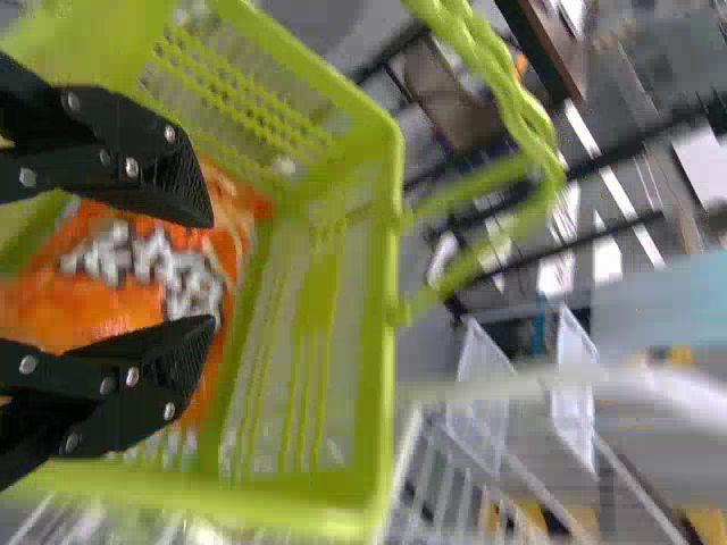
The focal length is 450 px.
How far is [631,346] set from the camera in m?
1.778

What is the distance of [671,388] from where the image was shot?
0.760 feet

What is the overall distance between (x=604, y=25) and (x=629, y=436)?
131.8 cm

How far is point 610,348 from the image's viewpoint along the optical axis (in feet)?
6.062

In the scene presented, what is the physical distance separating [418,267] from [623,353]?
0.893 meters

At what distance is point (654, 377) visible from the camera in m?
0.234

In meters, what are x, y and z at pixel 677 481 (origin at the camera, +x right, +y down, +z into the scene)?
(0.944, 0.650, 1.355)

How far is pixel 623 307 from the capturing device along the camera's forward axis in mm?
1918

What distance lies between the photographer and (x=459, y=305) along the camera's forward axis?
6.634ft

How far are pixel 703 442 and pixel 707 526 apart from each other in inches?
10.13

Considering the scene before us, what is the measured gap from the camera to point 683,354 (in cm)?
160.3

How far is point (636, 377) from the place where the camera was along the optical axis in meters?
0.236

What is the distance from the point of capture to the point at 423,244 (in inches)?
79.21

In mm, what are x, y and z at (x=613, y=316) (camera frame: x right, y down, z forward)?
(1063, 201, 1928)

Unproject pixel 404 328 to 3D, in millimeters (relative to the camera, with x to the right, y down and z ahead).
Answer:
(146, 238, 1809)

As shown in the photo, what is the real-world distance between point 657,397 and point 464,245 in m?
2.002

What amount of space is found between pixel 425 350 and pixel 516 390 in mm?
1602
